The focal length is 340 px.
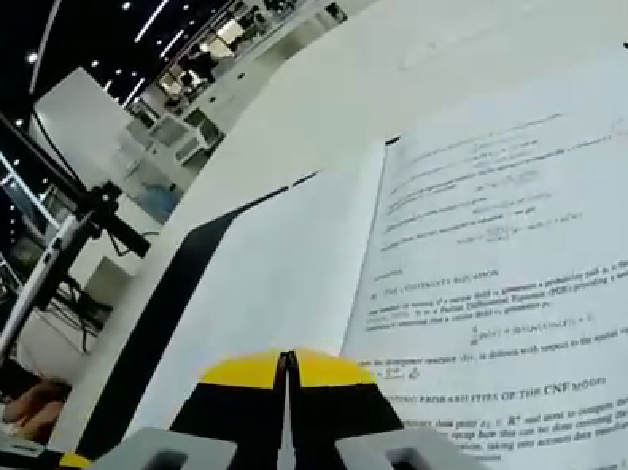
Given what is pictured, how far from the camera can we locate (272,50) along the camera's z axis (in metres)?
2.413

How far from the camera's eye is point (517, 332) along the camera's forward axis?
93mm

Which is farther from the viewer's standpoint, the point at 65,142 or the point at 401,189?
the point at 65,142

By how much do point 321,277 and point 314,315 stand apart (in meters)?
0.024

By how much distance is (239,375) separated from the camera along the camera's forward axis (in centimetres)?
8.8

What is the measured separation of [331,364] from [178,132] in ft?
10.587

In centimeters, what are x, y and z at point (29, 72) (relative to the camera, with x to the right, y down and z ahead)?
(-344.7, -194.4, 263.0)

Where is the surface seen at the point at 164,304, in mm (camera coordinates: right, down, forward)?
(-151, 73, 315)

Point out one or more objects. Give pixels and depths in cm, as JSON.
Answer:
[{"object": "printed page", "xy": [554, 281], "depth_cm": 9.4}]

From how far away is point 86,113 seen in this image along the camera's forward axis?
349.5cm

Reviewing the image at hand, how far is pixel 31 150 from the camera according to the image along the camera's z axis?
419 mm

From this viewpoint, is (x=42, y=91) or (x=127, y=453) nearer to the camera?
(x=127, y=453)

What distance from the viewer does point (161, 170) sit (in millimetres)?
3280

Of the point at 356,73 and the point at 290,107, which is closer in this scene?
the point at 356,73

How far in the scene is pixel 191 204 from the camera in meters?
0.508

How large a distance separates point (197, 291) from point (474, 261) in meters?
0.233

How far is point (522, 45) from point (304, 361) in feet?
0.888

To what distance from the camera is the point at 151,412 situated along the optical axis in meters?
0.200
